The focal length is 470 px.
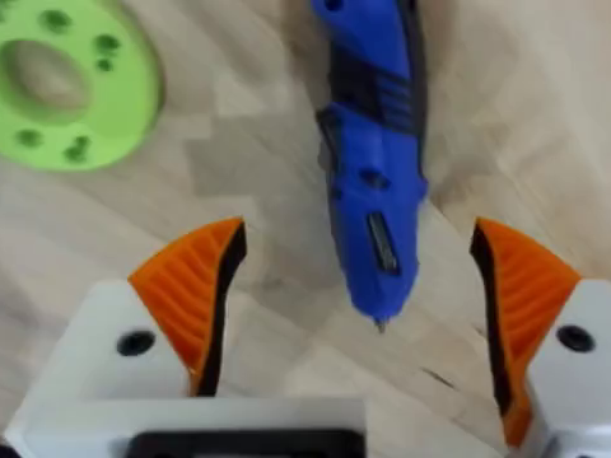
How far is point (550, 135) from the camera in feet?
0.892

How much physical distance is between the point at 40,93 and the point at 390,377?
33.3cm

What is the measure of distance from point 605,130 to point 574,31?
0.249 feet

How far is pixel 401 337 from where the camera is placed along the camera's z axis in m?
0.380

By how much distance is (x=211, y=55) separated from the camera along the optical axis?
8.82 inches

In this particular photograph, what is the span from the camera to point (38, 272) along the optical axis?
0.299m

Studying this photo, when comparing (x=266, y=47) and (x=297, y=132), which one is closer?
(x=266, y=47)

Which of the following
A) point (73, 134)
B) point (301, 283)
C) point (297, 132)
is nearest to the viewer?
point (73, 134)

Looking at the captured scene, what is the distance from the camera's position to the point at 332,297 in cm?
34.1

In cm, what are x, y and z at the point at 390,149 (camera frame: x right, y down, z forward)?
(4.1, -3.9, 22.4)

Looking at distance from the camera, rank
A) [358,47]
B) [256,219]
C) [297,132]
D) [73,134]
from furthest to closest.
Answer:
[256,219] > [297,132] > [73,134] > [358,47]

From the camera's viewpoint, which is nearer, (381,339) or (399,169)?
(399,169)

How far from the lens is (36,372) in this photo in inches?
13.98

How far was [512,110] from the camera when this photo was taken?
258 millimetres

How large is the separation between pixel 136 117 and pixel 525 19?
19.5 cm

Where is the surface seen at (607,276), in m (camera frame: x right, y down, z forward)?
(0.249, 0.040, 0.364)

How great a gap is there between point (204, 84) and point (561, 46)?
188 mm

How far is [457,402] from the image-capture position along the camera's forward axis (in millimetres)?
449

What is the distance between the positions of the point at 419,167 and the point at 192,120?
12.1cm

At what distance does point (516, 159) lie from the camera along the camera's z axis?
281mm

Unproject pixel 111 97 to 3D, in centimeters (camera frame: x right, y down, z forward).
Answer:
(-8.5, -5.8, 21.3)

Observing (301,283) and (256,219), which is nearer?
(256,219)

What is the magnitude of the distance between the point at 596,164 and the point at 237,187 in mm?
231
